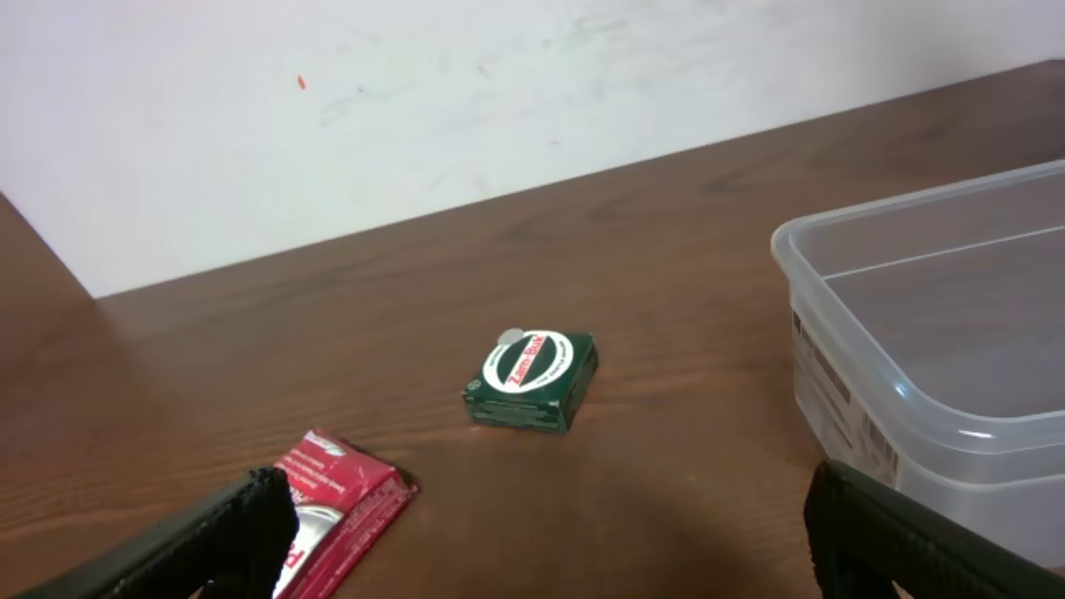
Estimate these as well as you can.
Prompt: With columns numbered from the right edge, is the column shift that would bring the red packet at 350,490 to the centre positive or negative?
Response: negative

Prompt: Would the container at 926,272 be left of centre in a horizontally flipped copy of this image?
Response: yes

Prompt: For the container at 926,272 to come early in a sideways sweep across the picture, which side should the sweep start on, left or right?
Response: right

